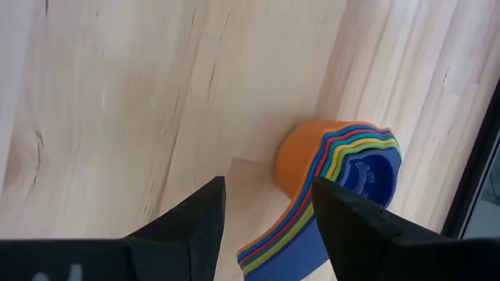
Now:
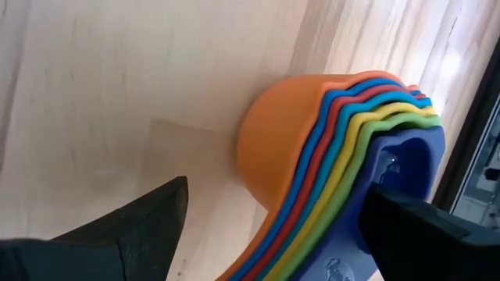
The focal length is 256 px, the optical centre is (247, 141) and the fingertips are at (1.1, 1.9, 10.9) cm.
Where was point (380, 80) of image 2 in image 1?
[358, 126]
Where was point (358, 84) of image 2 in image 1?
[344, 129]
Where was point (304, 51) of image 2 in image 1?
[324, 100]
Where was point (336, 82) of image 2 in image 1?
[330, 128]
